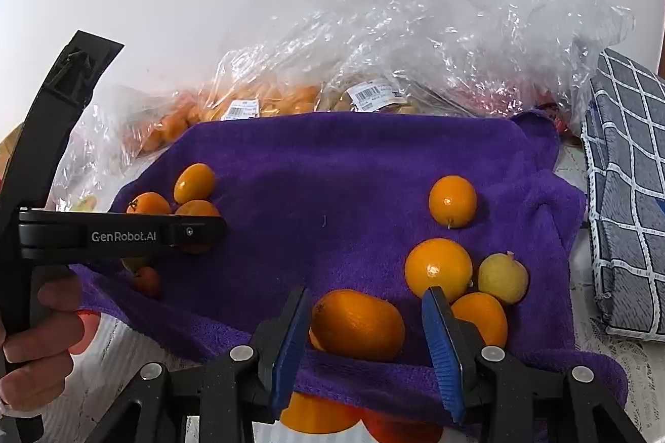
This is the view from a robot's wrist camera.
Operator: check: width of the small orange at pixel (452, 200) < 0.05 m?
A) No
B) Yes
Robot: B
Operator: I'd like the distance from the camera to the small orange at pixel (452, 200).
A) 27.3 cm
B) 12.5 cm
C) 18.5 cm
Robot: C
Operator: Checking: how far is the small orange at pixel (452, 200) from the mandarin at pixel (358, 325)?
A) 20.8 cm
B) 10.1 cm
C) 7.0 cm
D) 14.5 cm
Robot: B
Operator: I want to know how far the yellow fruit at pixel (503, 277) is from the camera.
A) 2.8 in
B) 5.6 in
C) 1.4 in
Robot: B
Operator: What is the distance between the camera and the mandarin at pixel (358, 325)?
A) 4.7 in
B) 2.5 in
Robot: A
